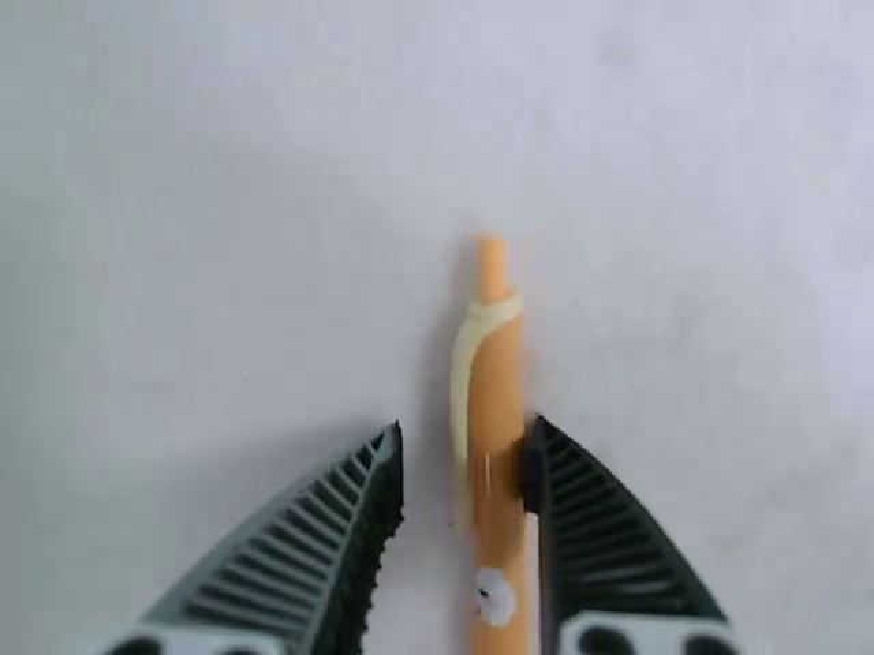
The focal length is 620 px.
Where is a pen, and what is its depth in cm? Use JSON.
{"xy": [486, 355], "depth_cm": 12.4}
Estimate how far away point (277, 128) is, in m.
0.115
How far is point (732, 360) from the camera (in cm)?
12.9
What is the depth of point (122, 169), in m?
0.117
